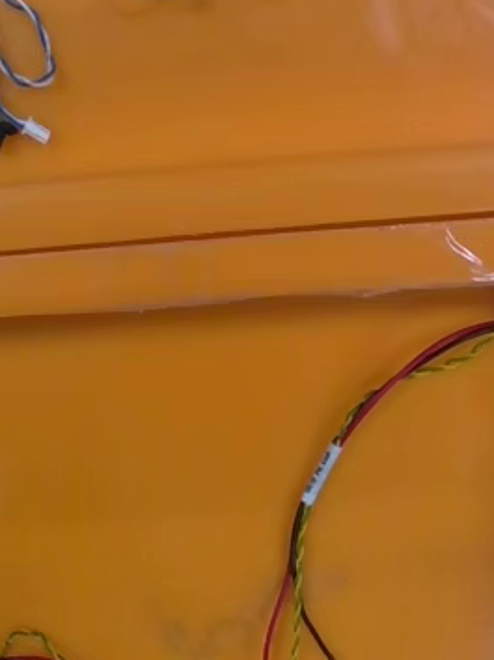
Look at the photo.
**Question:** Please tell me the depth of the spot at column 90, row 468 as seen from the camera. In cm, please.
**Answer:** 25.6 cm

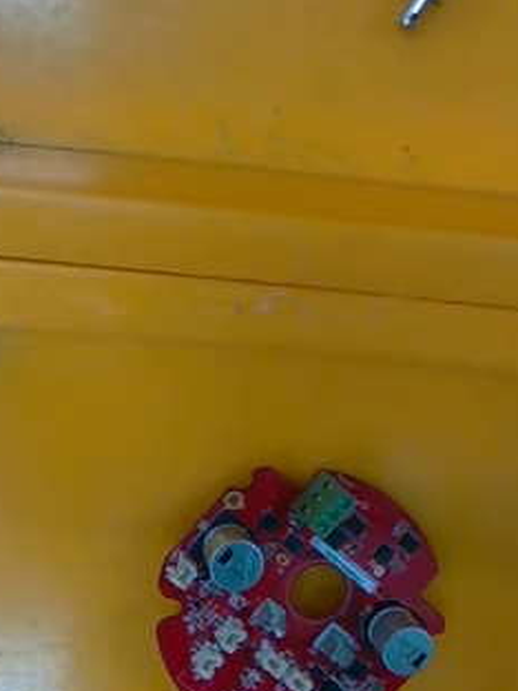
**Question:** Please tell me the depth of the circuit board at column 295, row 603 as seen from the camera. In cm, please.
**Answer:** 28.3 cm

